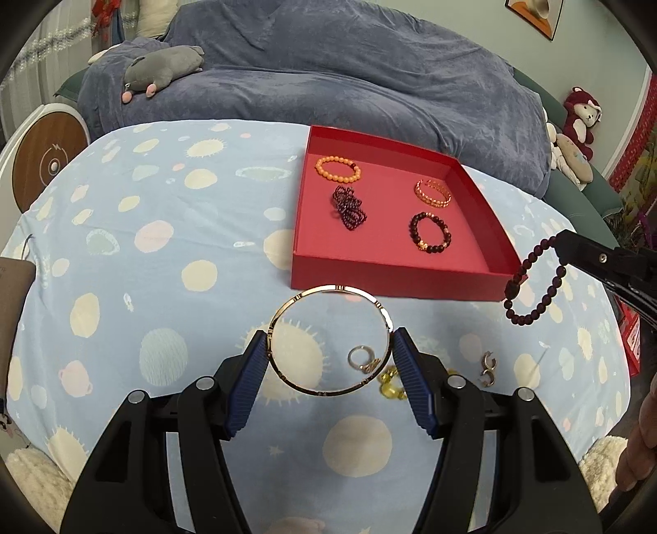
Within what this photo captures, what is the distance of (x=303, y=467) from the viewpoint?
0.429 ft

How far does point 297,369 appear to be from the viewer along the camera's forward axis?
6.87 inches

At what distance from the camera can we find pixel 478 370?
19.3 centimetres

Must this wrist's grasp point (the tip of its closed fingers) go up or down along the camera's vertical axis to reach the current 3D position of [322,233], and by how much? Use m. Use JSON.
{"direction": "up", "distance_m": 0.069}

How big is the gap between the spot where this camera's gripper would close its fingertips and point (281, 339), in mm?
70

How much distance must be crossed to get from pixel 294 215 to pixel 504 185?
50.4 centimetres

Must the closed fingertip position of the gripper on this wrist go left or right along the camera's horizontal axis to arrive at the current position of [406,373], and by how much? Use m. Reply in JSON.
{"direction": "right", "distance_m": 0.032}

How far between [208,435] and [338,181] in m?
0.314

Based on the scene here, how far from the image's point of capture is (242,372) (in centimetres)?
8.3

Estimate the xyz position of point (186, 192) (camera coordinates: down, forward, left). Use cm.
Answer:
(-9.1, 26.5, 17.5)

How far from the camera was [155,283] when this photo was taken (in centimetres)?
19.0

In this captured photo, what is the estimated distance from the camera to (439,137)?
0.792m

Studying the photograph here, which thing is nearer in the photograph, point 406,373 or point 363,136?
point 406,373

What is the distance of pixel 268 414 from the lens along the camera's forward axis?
0.493 feet

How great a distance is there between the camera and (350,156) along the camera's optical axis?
35.6cm

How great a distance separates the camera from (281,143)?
0.367 meters

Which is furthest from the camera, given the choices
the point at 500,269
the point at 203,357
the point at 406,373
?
the point at 500,269

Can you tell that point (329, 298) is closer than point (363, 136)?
Yes

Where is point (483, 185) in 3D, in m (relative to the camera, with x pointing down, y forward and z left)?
(-0.166, 0.425, -0.314)

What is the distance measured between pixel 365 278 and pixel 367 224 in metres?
0.100

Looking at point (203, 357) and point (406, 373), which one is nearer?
point (406, 373)

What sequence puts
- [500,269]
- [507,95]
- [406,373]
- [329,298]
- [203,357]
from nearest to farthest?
[406,373] → [203,357] → [329,298] → [500,269] → [507,95]

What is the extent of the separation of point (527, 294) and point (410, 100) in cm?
99.1

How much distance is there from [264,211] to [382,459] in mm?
259

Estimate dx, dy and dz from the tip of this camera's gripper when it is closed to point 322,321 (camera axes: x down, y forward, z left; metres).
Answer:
(0.010, 0.071, 0.005)

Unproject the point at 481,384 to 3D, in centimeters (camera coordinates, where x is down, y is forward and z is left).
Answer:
(10.9, 18.4, -14.1)

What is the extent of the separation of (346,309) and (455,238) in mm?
187
